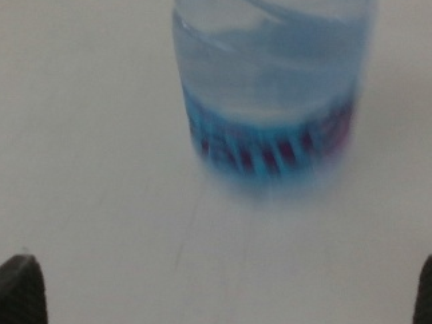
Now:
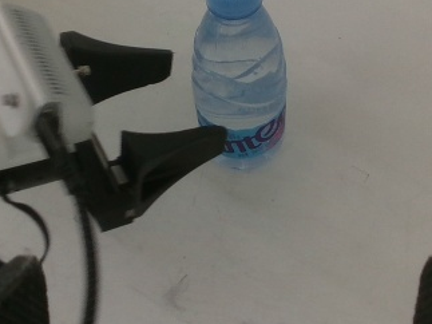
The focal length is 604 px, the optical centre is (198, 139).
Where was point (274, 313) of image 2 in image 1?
out of view
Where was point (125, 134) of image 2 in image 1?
moved
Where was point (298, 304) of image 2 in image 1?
out of view
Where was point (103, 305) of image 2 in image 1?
out of view
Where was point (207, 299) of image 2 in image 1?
out of view
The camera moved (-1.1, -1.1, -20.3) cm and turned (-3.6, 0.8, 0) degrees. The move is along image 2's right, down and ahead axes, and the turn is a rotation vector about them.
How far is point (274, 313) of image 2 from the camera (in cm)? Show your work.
Same point in image 1: out of view, so can't triangulate
Estimated depth ≈ 40.8 cm
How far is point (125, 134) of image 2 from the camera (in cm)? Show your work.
Same point in image 1: it moved, so can't triangulate
Estimated depth ≈ 32.1 cm
